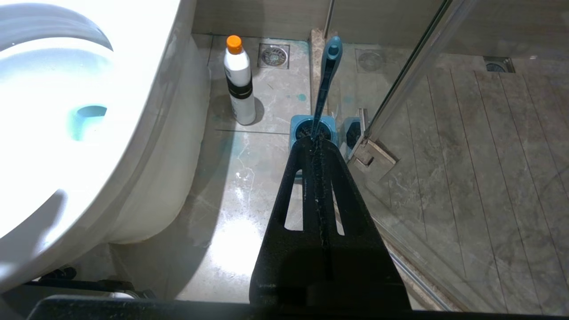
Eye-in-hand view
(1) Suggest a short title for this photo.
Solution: Robot gripper in a bathroom
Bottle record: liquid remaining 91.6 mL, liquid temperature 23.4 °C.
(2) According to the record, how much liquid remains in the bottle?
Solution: The bottle has 91.6 mL of liquid remaining.
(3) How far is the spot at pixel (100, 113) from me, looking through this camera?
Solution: 55.1 cm
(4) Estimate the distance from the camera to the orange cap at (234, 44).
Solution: 58.4 cm
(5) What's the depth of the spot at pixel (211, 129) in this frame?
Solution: 80.7 cm
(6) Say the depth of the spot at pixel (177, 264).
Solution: 65.8 cm
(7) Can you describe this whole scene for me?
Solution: This is a bathroom seen from above, with a white toilet on the left and a grey tiled floor. A bottle stands on the floor near a drain, and a blue brush-like handle rises from a blue base beyond the black gripper. A glass partition separates off a tiled area on the right.
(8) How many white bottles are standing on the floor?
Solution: One bottle
